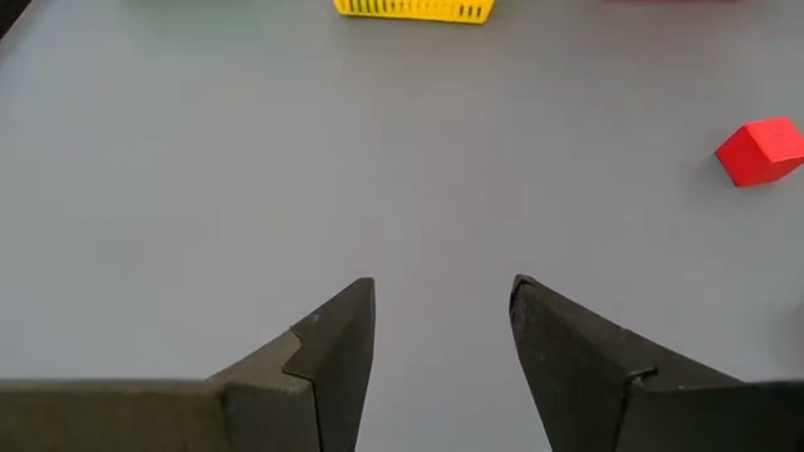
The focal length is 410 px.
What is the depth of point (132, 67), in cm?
33.0
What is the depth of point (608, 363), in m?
0.063
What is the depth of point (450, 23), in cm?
34.1
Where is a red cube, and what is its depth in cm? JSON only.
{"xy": [763, 150], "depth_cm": 24.1}
